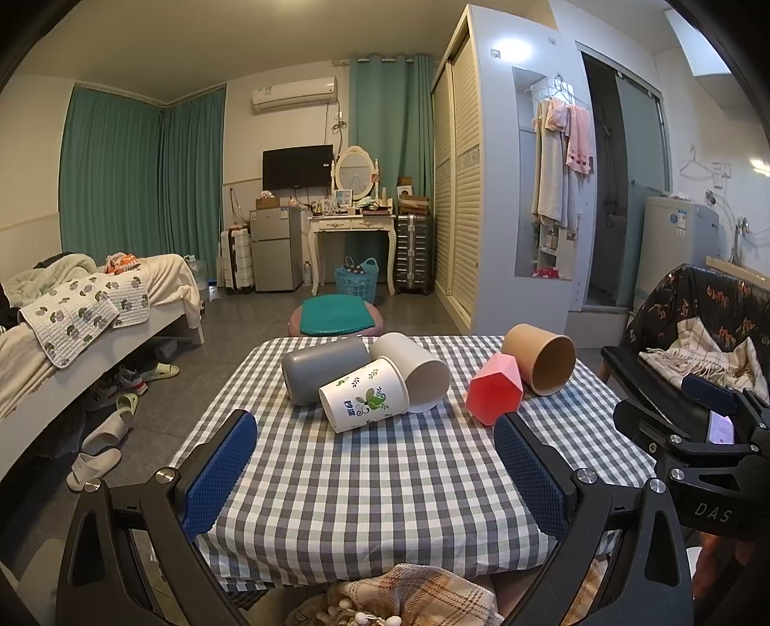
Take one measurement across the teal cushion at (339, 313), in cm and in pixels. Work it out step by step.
Actual span ≈ 18.5 cm
Endpoints: (301, 317), (368, 311)
Apparent span = sqrt((368 - 301)^2 + (317 - 311)^2) = 67 px
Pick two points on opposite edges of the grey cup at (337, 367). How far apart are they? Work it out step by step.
Actual span ≈ 10.7 cm
Endpoints: (284, 381), (370, 359)
Apparent span = sqrt((370 - 284)^2 + (381 - 359)^2) = 89 px
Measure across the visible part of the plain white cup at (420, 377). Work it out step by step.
Actual span ≈ 11.3 cm
Endpoints: (389, 333), (438, 403)
Apparent span = sqrt((438 - 389)^2 + (403 - 333)^2) = 85 px
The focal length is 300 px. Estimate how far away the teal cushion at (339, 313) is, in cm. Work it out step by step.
Depth = focal length * actual span / apparent span = 300 * 18.5 / 67 = 82.8 cm
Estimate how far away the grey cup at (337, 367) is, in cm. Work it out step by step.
Depth = focal length * actual span / apparent span = 300 * 10.7 / 89 = 36.1 cm
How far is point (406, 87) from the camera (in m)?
2.241
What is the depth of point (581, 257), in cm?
136.4
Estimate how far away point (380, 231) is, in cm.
265.7
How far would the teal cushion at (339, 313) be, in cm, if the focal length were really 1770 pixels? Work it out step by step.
Depth = focal length * actual span / apparent span = 1770 * 18.5 / 67 = 488.7 cm
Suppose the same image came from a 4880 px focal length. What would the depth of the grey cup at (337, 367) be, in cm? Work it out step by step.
Depth = focal length * actual span / apparent span = 4880 * 10.7 / 89 = 586.7 cm
